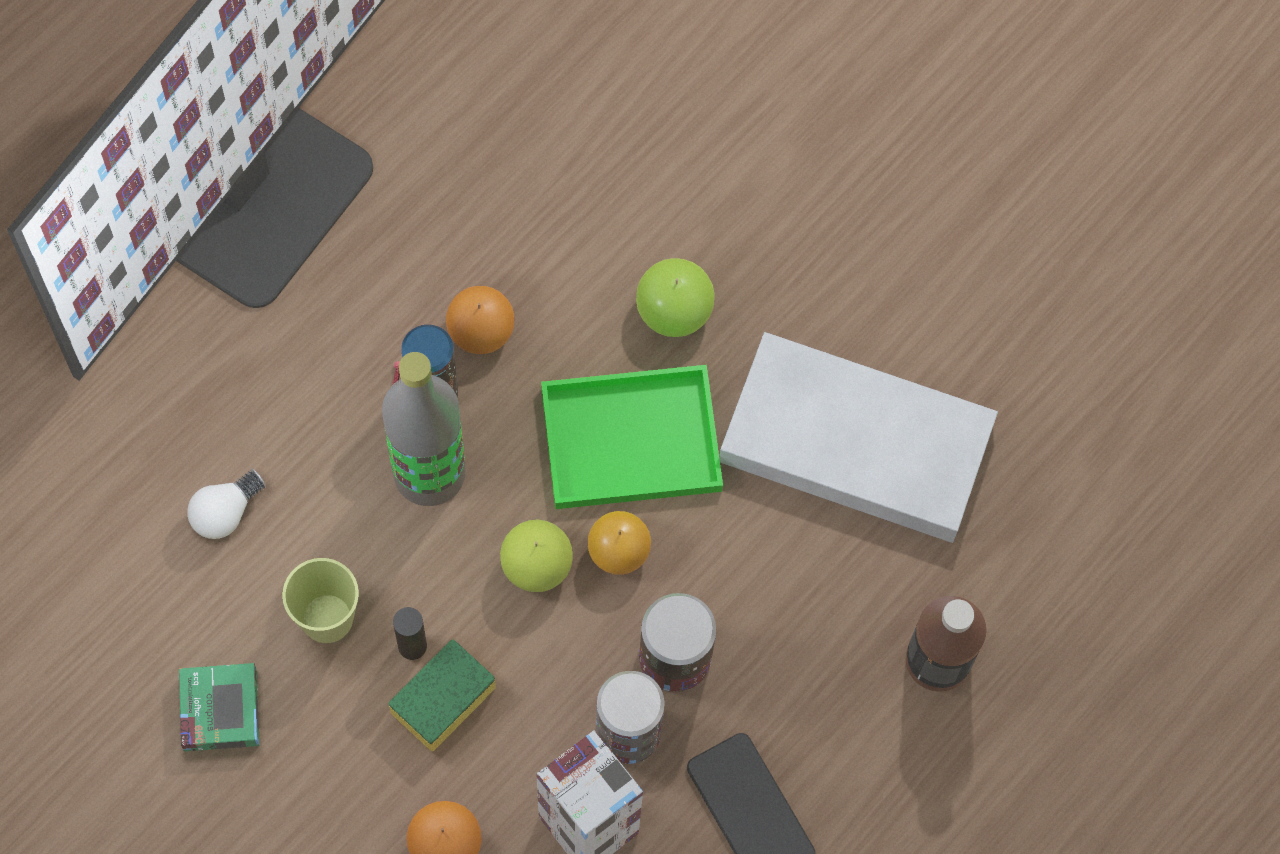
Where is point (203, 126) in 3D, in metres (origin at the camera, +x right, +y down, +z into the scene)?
(-0.432, -0.297, 2.824)

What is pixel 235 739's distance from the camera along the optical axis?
285.9 centimetres

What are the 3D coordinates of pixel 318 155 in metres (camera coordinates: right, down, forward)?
(-0.349, -0.295, 3.102)

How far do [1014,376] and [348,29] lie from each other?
0.80 m

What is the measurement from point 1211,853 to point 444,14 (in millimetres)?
1228

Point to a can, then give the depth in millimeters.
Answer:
[630,715], 2779 millimeters

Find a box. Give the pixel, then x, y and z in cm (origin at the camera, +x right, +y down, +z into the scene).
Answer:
(219, 707), at (-42.3, 28.2, 287.0)

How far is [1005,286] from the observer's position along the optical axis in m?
3.08

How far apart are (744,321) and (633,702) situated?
484 millimetres

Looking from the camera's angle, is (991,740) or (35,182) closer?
(991,740)

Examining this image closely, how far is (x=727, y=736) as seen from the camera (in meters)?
2.90

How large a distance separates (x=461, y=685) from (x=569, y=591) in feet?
0.52

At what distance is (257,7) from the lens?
9.101ft

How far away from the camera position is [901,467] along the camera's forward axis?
2962 millimetres

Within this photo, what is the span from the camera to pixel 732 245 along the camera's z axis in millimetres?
3088

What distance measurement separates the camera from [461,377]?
3027 millimetres

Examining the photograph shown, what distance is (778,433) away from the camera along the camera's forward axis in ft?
9.75
